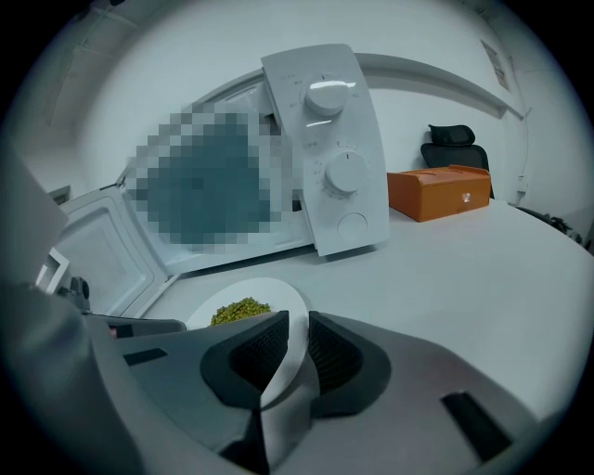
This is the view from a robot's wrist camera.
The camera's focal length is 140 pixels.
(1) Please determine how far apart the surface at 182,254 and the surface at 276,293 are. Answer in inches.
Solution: 9.9 in.
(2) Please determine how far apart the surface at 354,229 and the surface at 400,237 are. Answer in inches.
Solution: 3.7 in.
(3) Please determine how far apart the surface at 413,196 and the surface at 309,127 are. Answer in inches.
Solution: 8.6 in.
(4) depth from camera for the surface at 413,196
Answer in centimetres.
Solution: 20.2 cm.
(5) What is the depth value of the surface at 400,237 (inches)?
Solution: 7.3 in.
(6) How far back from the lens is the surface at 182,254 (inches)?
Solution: 9.9 in.
